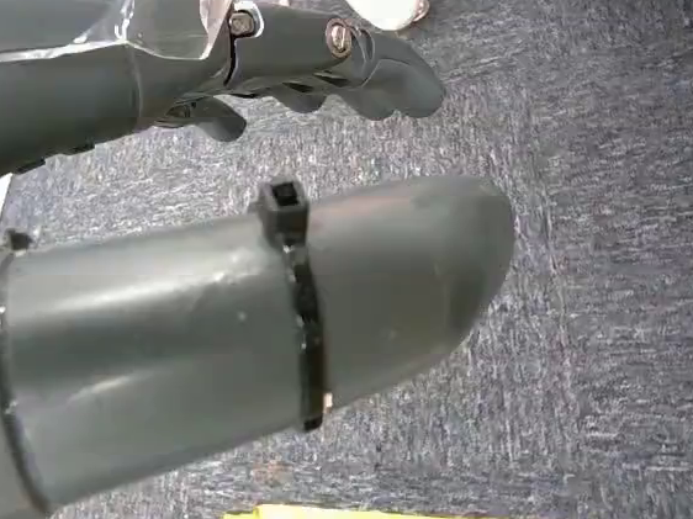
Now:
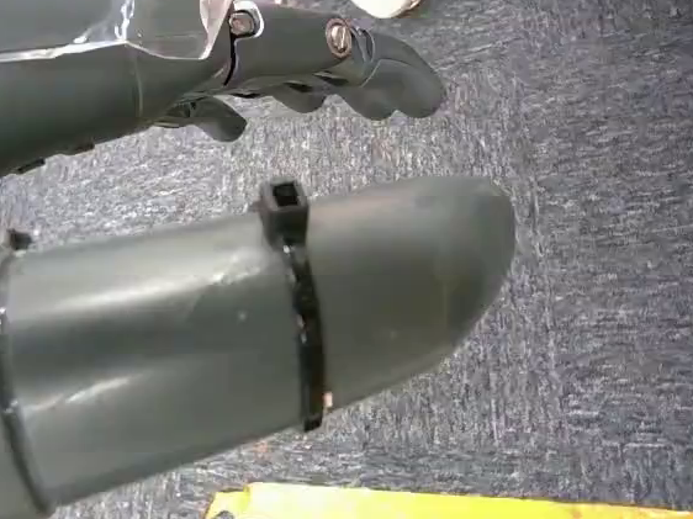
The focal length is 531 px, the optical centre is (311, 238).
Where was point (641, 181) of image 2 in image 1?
[657, 195]
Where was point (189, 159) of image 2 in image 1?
[194, 174]
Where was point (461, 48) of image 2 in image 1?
[469, 60]
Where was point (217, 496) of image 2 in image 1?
[225, 518]
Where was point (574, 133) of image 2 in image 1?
[586, 146]
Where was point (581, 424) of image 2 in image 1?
[599, 446]
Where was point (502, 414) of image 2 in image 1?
[517, 436]
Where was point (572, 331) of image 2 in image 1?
[588, 349]
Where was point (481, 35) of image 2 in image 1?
[489, 46]
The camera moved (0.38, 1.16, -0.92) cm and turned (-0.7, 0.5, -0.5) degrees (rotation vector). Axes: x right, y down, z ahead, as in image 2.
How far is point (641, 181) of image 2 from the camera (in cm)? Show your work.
In image 1: (657, 195)
Lens distortion: small
With the camera's turn undone = (657, 195) rotated by (0.7, -0.5, 0.5) degrees = (651, 192)
Shift in y = 192 - 181 = 11 px
Pixels from centre = 192 - 238 = -46 px
Depth = (focal length * move down - pixels from centre * move ahead) / shift = (531 * 1.16 - (-46) * (-0.92)) / 11 = (615.96 - 42.32) / 11 = 573.64 / 11 = 52.1 cm
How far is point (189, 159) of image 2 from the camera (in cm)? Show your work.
In image 1: (194, 174)
Lens distortion: small
With the camera's turn undone = (194, 174) rotated by (0.7, -0.5, 0.5) degrees = (190, 166)
Shift in y = 166 - 159 = 7 px, too small to triangulate
Estimated depth ≈ 81.1 cm
